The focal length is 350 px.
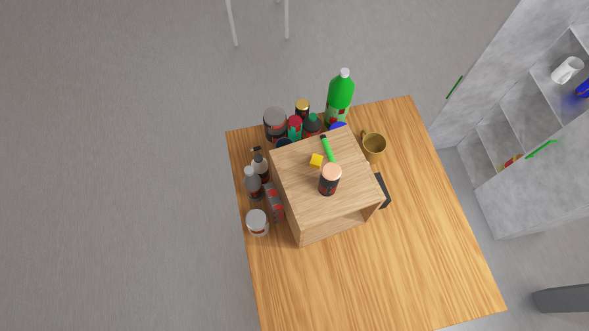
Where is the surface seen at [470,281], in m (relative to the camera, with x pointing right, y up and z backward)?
(0.588, -0.388, -1.156)

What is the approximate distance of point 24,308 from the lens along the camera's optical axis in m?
1.800

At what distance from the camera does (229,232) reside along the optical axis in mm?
1971

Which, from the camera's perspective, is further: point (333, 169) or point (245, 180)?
point (245, 180)

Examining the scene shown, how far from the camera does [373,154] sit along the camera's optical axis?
4.077 ft

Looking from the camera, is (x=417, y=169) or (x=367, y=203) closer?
(x=367, y=203)

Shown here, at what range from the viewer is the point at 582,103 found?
145.7 cm

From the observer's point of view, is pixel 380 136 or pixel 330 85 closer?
pixel 330 85

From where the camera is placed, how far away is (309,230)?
1208mm

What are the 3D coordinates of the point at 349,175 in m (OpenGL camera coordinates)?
(0.163, -0.030, -1.024)

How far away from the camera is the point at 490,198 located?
1936mm

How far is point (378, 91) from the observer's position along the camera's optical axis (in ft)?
7.810

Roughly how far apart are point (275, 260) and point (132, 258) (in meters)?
1.121

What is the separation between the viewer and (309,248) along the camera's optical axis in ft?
3.924

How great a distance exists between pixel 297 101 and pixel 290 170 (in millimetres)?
360

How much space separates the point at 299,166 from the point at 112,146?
1.648 m

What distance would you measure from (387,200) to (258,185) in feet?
1.447

